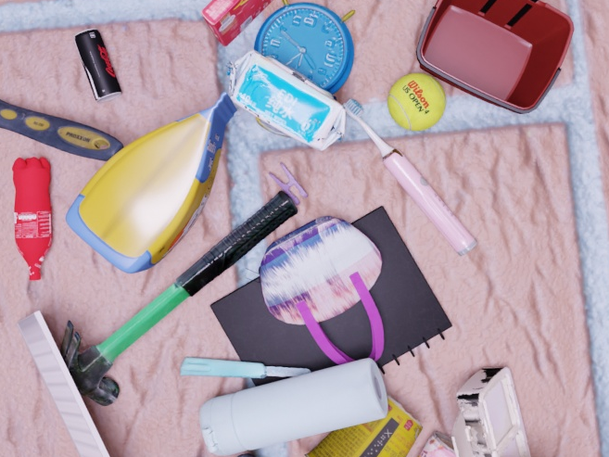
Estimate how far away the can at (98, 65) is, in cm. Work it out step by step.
Edge pixels: (84, 30), (109, 99)
Actual span: about 8.4 cm
Span in the image = sqrt((109 - 84)^2 + (99 - 30)^2) = 73 px
Focal length: about 850 px
Distance from the camera = focal length * actual span / span in the image = 850 * 8.4 / 73 = 97.8 cm
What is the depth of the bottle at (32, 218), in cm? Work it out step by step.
Edge pixels: (31, 157), (34, 280)
Actual span: about 14.2 cm
Span in the image = sqrt((34 - 31)^2 + (280 - 157)^2) = 123 px
Distance from the camera = focal length * actual span / span in the image = 850 * 14.2 / 123 = 98.1 cm
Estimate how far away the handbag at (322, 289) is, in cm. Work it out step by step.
Edge pixels: (334, 216), (335, 364)
Actual span: about 16.5 cm
Span in the image = sqrt((335 - 334)^2 + (364 - 216)^2) = 148 px
Distance from the camera = focal length * actual span / span in the image = 850 * 16.5 / 148 = 94.8 cm
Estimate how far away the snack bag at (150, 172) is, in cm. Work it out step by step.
Edge pixels: (229, 97), (96, 252)
Actual span: about 22.1 cm
Span in the image = sqrt((229 - 96)^2 + (252 - 97)^2) = 204 px
Distance from the camera = focal length * actual span / span in the image = 850 * 22.1 / 204 = 92.1 cm
